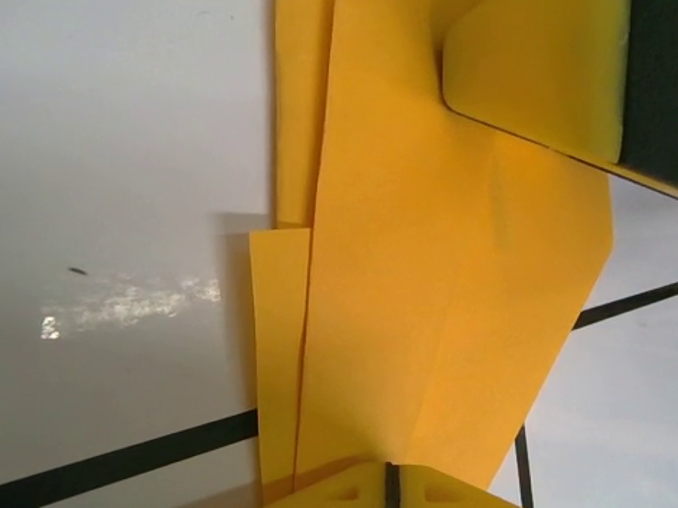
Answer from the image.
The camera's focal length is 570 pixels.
Q1. Could you estimate how far point column 188, row 251 is from the camera?
A1. 8.1 centimeters.

Q2. Give the depth of the paper at column 445, row 298 relative to the camera.
A2. 10.6 centimeters.

Q3. How long would a straight line from point column 394, row 422 to the paper at column 445, row 298 be?
A3. 2.5 centimeters.

Q4. The white tiled table at column 84, row 153 from point column 358, row 121, distance?
A4. 4.2 centimeters.

Q5. Which lies at the greater depth: the white tiled table at column 84, row 153 or point column 504, row 383?
A5. Point column 504, row 383.

Q6. Tell me the distance from the camera to point column 394, row 422.
A6. 9.7 centimeters.

